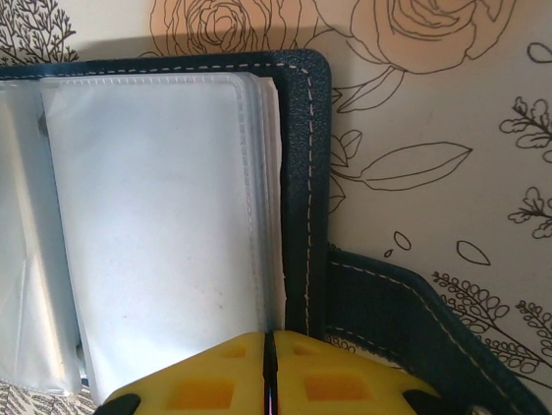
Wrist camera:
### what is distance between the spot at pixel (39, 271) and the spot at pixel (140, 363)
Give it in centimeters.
The distance is about 3.9 cm.

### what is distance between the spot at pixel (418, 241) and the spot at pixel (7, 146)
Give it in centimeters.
The distance is about 10.3 cm.

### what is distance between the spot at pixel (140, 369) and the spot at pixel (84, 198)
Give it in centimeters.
The distance is about 5.1 cm.

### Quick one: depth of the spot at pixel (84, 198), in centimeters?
9.6 cm.

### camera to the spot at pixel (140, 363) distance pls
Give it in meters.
Roughly 0.107 m.

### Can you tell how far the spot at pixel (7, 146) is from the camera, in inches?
Looks like 3.8 in.

